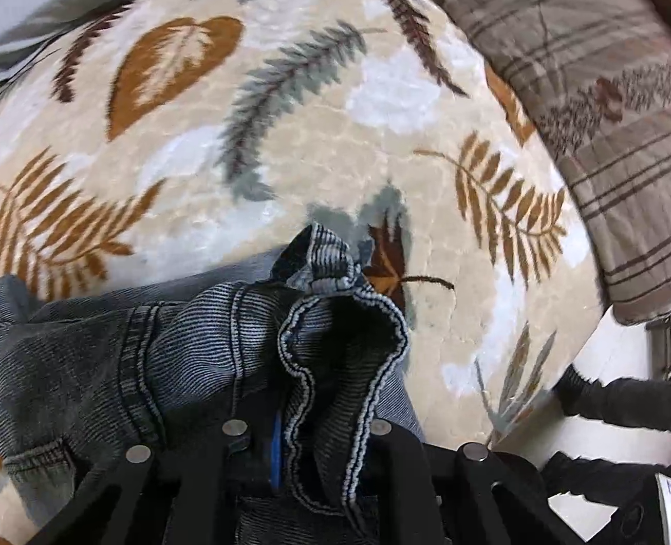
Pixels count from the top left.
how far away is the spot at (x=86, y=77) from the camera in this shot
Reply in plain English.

The spot at (x=86, y=77) sits about 185 millimetres away.

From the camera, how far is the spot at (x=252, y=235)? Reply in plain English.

Estimated at 193 millimetres.

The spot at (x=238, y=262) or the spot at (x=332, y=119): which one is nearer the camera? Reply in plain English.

That would be the spot at (x=238, y=262).

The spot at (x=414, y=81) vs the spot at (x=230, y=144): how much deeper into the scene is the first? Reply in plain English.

The spot at (x=414, y=81) is farther by 57 millimetres.

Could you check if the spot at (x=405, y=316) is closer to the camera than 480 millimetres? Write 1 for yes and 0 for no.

1

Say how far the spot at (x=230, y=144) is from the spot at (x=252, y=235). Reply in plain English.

About 73 millimetres apart.

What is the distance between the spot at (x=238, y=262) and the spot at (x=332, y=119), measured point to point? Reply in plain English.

approx 135 millimetres

